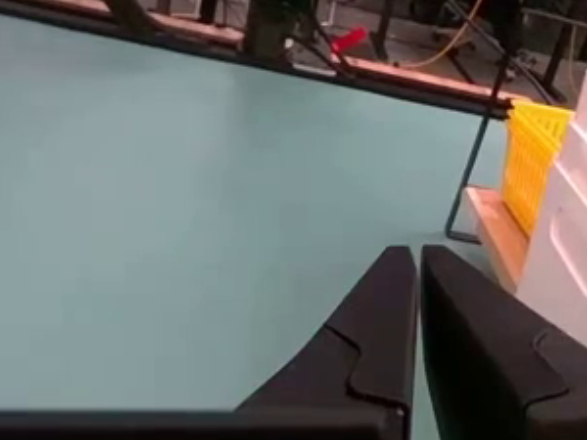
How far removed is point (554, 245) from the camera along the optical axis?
1.001 ft

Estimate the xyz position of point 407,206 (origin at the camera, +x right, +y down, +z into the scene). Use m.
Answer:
(0.093, -0.011, 0.512)

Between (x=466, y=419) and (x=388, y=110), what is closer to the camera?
(x=466, y=419)

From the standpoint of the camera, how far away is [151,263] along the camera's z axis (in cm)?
38.6

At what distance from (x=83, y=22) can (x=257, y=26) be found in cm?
20.6

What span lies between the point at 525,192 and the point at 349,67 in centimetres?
41.8

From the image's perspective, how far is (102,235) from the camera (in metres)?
0.401

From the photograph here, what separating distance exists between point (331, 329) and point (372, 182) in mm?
472

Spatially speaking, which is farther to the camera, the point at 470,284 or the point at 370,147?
the point at 370,147

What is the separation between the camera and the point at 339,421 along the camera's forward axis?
0.118 ft

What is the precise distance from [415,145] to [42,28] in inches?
16.79

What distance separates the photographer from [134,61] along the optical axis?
0.683 meters

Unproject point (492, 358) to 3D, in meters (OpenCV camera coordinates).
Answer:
(0.021, 0.015, 0.067)

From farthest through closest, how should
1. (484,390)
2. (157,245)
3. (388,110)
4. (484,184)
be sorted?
(388,110)
(484,184)
(157,245)
(484,390)

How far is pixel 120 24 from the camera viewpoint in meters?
0.756

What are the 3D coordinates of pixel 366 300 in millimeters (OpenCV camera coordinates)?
(10, 10, 84)

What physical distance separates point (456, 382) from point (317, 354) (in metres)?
0.022

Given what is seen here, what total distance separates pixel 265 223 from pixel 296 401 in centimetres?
38.9

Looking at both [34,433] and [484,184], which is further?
[484,184]

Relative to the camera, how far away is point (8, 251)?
1.218 ft

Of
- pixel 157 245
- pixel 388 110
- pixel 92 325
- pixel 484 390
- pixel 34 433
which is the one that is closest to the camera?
pixel 34 433

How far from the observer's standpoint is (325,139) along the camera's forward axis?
0.604 metres

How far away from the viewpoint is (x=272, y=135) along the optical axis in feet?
1.915
